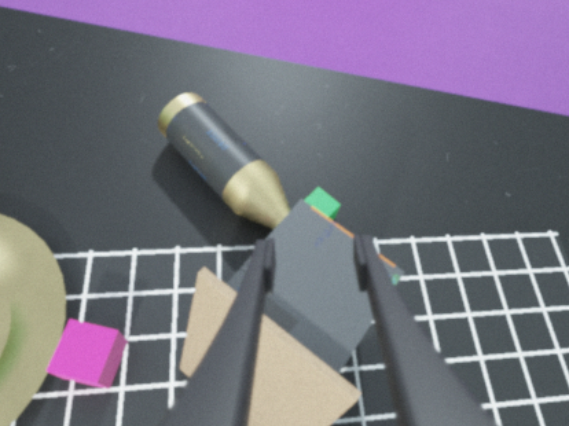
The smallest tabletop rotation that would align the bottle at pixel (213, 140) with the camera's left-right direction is 48°.
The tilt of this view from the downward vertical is 27°.
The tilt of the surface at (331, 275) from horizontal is 0°.
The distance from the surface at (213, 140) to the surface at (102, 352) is 21.0 cm.
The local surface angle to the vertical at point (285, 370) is 14°.
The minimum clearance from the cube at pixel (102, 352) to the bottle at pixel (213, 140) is 14.6 cm.
